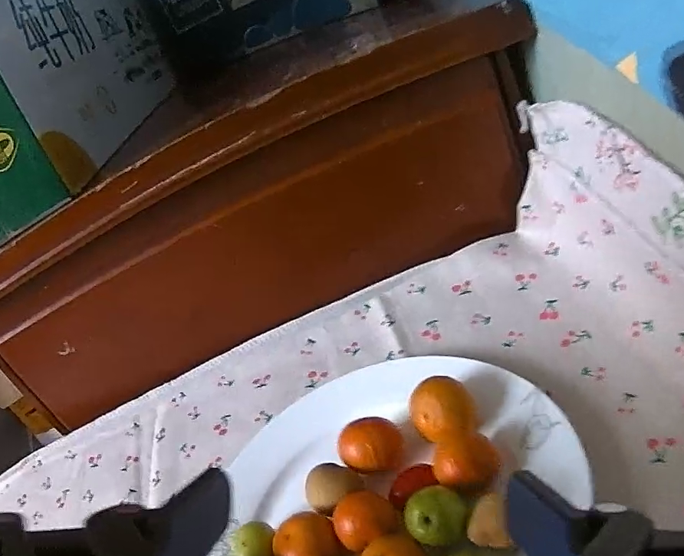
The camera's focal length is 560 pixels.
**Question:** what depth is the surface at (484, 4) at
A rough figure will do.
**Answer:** 0.33 metres.

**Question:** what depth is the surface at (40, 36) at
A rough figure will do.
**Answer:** 0.35 metres.

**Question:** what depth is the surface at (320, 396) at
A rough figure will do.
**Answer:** 0.34 metres.

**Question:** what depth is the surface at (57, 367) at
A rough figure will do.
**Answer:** 0.42 metres.

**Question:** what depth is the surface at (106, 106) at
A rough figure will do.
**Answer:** 0.43 metres.

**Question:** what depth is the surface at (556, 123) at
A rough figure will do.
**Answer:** 0.33 metres.

